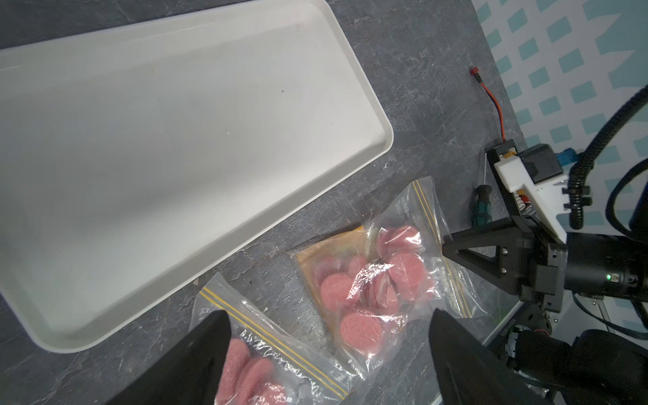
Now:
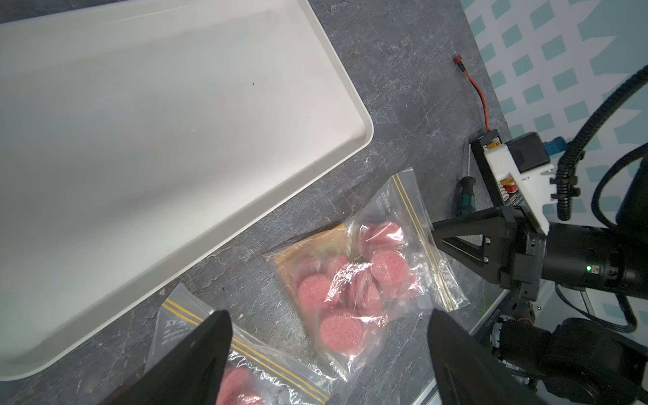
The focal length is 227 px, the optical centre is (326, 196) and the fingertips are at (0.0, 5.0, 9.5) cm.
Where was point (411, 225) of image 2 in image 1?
[429, 230]
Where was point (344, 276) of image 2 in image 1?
[366, 275]
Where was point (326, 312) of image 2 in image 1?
[348, 309]
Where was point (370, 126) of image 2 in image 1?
[390, 133]
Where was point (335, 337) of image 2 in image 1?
[355, 334]
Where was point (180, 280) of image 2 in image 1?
[215, 271]
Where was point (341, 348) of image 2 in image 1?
[361, 346]
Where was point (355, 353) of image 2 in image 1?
[374, 351]
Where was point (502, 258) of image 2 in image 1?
[520, 268]
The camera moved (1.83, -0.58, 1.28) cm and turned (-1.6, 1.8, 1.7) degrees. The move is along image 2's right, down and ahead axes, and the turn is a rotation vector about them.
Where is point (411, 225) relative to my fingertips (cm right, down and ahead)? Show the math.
Match in image 1: (429, 230)
Lens distortion: small
Without the rotation = (429, 230) rotated by (1.6, -1.8, -1.7) degrees = (421, 220)
Disparity in x = 421 - 411 = 10 px
Pixels from centre = 421 - 326 = 95 px
Depth = (focal length × move right - pixels from centre × move ahead) / disparity = (227 × 1.83 - 95 × 1.28) / 10 = (415.41 - 121.6) / 10 = 293.81 / 10 = 29.4 cm
Right of the camera ≈ 10.9 cm
Down from the camera ≈ 3.5 cm
From the fingertips = (right, down, depth) - fingertips = (10.9, 3.5, 29.4) - (0.0, 5.0, 9.5) = (10.9, -1.5, 19.9) cm
Would the fingertips close on that exact spot? no
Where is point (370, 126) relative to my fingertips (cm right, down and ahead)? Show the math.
Match in image 1: (390, 133)
Lens distortion: small
Without the rotation = (390, 133) rotated by (1.6, -1.8, -1.7) degrees = (381, 125)
Disparity in x = 381 - 370 = 11 px
Pixels from centre = 381 - 326 = 55 px
Depth = (focal length × move right - pixels from centre × move ahead) / disparity = (227 × 1.83 - 55 × 1.28) / 11 = (415.41 - 70.4) / 11 = 345.01 / 11 = 31.4 cm
Right of the camera ≈ 6.0 cm
Down from the camera ≈ -9.1 cm
From the fingertips = (right, down, depth) - fingertips = (6.0, -9.1, 31.4) - (0.0, 5.0, 9.5) = (6.0, -14.1, 21.9) cm
Would the fingertips close on that exact spot? no
